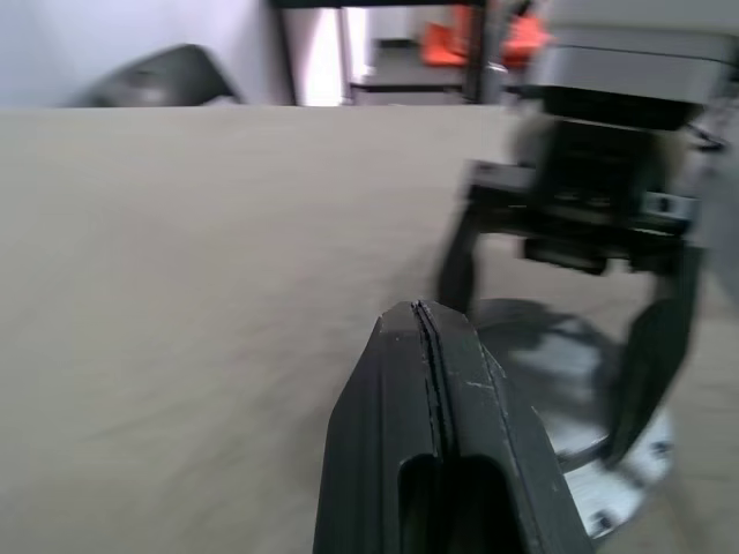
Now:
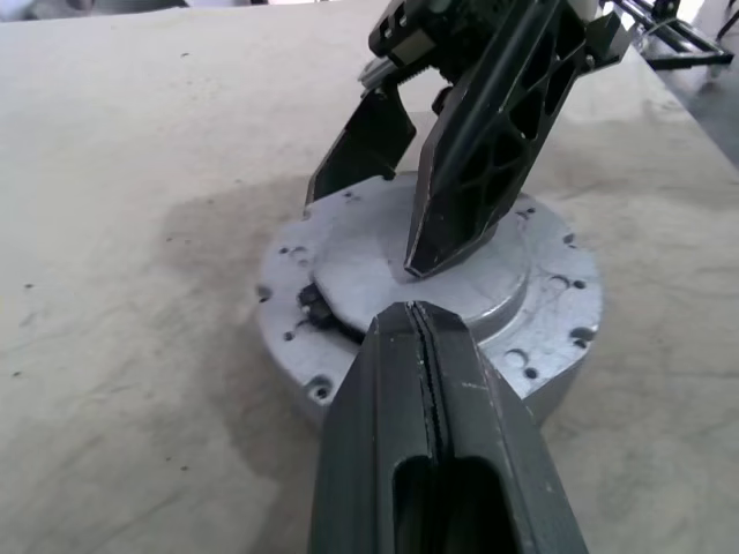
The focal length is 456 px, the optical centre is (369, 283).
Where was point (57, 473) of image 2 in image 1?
[186, 495]
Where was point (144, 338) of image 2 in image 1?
[241, 393]
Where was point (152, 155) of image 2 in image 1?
[230, 237]
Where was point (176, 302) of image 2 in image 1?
[262, 366]
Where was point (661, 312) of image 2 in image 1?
hidden
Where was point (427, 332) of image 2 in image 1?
on the gripper
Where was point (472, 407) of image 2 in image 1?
on the gripper
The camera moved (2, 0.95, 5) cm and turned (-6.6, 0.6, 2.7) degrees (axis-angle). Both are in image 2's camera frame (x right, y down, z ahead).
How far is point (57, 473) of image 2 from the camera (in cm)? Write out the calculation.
Same point in image 1: (186, 495)
Lens distortion: small
Corrected for the turn = (186, 495) rotated by (6.6, -0.6, -2.7) degrees = (198, 443)
Disparity in x = 198 - 57 = 141 px
Pixels from centre = 198 - 369 = -171 px
Depth = (focal length * move right - pixels from centre * move ahead) / disparity = (456 * 2 - (-171) * 5) / 141 = (912 - (-855)) / 141 = 1767 / 141 = 12.5 cm
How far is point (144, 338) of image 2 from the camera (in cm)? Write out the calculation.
Same point in image 1: (241, 393)
Lens distortion: small
Corrected for the turn = (241, 393) rotated by (6.6, -0.6, -2.7) degrees = (243, 345)
Disparity in x = 243 - 144 = 99 px
Pixels from centre = 243 - 369 = -126 px
Depth = (focal length * move right - pixels from centre * move ahead) / disparity = (456 * 2 - (-126) * 5) / 99 = (912 - (-630)) / 99 = 1542 / 99 = 15.6 cm
